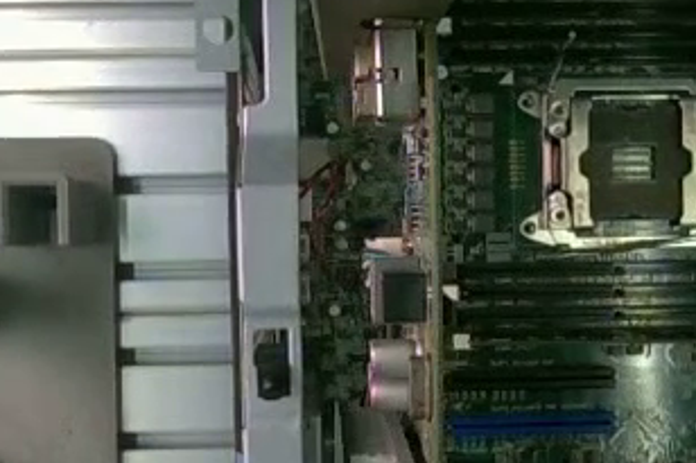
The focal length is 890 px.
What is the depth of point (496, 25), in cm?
39.0
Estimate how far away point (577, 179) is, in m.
0.393
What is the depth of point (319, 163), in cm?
36.6
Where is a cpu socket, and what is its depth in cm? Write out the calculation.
Location: (636, 147)
Edge pixels: (630, 80), (630, 247)
Span in the image = 247 − 80 = 167 px
Physical span ≈ 7.4 cm
Depth = focal length × physical span ÷ span in the image = 890 × 7.4 ÷ 167 = 39.4 cm
